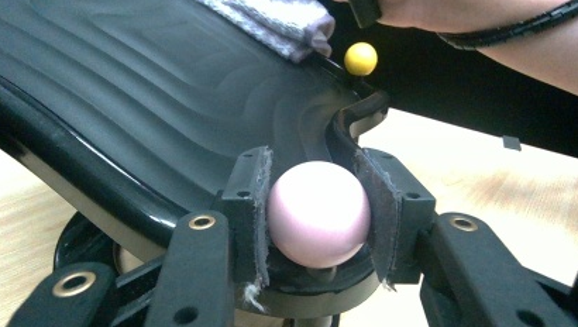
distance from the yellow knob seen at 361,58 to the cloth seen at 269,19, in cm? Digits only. 9.5
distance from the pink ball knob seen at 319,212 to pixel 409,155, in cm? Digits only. 34.6
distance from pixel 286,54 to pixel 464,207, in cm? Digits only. 23.4
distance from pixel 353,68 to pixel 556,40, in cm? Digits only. 15.5
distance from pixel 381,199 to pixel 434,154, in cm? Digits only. 36.3
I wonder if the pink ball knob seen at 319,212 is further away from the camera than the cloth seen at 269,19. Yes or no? no
